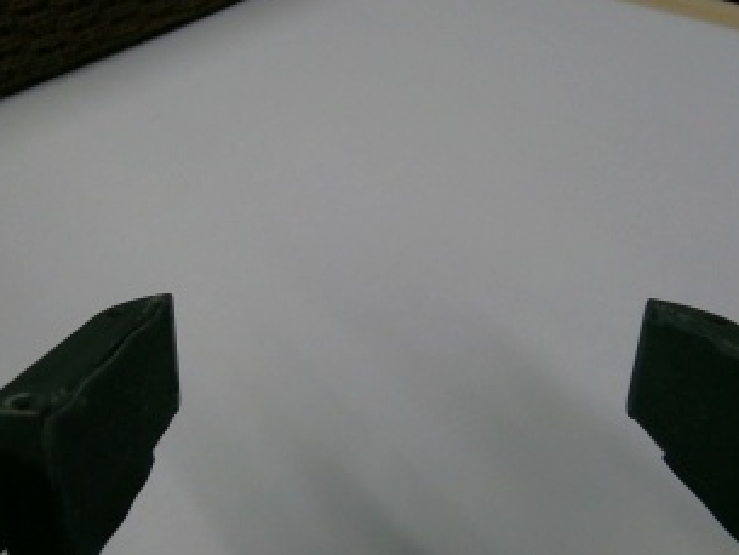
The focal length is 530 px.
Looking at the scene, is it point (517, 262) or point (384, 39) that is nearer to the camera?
point (517, 262)

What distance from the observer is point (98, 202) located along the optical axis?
26.8cm

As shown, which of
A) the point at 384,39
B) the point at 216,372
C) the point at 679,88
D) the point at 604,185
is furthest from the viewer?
the point at 384,39

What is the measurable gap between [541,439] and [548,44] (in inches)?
10.59

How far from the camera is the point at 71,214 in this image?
0.263 meters

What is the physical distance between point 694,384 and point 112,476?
8.3cm

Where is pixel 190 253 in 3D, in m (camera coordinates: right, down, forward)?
(-0.083, -0.011, 0.240)

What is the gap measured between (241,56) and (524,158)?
21.0cm

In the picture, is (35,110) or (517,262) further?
(35,110)

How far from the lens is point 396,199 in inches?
10.03

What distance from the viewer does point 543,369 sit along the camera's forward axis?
0.630 feet

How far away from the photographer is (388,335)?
205 mm

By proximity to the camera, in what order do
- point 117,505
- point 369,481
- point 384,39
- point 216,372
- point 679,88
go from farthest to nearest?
point 384,39 > point 679,88 > point 216,372 > point 369,481 > point 117,505

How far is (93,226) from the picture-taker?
10.09 inches

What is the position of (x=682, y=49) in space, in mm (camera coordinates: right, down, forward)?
(190, -139, 326)

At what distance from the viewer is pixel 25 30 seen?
12.38 inches

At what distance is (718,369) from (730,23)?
1.216 ft

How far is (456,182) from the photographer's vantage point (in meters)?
0.260

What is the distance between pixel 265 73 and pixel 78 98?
12.3 cm

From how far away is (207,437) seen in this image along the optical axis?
0.182m

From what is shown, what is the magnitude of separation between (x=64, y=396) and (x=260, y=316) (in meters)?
0.155

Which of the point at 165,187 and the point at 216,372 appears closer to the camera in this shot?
the point at 216,372

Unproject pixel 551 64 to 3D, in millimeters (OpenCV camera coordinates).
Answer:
(111, -131, 326)
